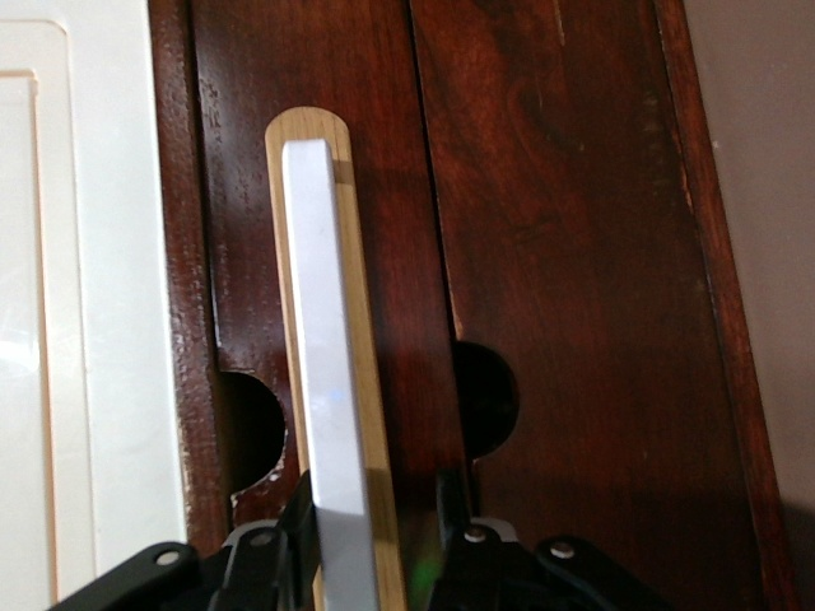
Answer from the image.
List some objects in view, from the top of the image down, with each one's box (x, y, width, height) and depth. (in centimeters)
dark brown wooden cabinet: [150, 0, 646, 611]; 17.2 cm
white panel door: [0, 0, 185, 611]; 15.7 cm

